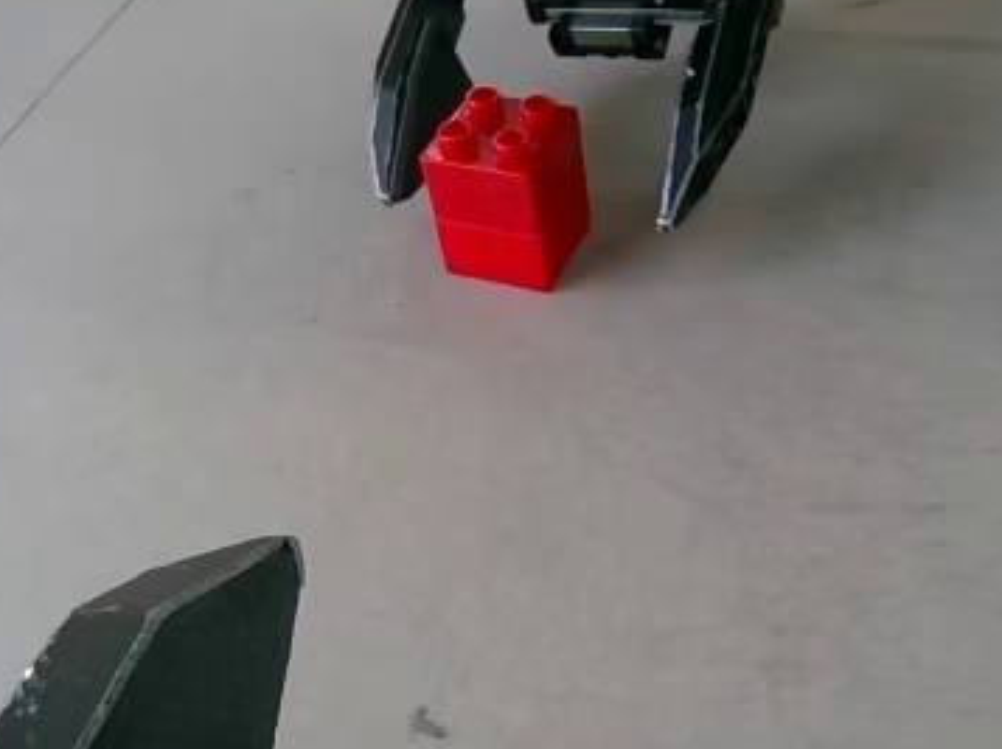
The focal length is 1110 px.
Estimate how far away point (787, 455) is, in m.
0.246
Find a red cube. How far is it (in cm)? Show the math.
Pixel: (503, 189)
Opposite edges: (496, 91), (515, 284)
Apparent size = √((515 − 496)² + (284 − 91)²) = 194 px
Actual size ≈ 4.8 cm
Depth = focal length × actual size ÷ apparent size = 1110 × 4.8 ÷ 194 = 27.5 cm
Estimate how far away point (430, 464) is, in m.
0.256
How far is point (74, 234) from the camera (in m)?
0.332
